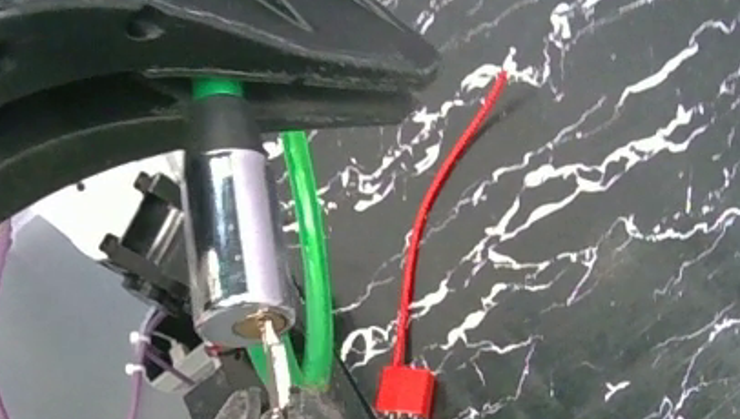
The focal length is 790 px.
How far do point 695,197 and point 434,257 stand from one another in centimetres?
16.8

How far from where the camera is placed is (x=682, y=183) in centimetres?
51.6

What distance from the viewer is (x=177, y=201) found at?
1.664ft

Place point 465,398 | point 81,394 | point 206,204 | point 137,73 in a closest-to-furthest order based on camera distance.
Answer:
point 206,204, point 137,73, point 465,398, point 81,394

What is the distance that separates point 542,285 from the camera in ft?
1.71

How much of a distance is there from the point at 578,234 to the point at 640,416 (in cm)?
12.6

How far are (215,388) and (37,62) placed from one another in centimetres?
46.9

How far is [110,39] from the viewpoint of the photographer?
0.550 ft

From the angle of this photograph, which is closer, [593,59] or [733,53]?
[733,53]

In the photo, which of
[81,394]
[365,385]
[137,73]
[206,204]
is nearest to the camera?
[206,204]

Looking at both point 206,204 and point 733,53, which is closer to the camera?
point 206,204

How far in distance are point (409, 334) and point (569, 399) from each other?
11.8 cm

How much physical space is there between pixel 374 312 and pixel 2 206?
40.0cm

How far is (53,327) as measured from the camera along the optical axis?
0.71 m

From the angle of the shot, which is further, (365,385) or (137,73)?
(365,385)

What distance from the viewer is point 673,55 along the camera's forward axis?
565 mm

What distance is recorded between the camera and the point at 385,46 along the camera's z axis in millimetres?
203

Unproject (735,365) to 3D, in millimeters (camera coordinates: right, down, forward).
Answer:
(199, 87, 449)

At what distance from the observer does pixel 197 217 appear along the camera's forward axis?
0.559ft

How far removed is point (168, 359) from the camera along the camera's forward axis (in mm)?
625

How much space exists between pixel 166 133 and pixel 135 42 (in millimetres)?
32

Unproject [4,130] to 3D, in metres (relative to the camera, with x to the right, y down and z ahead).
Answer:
(-0.085, -0.019, 0.179)

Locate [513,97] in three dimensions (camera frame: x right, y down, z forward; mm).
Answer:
(102, -80, 606)
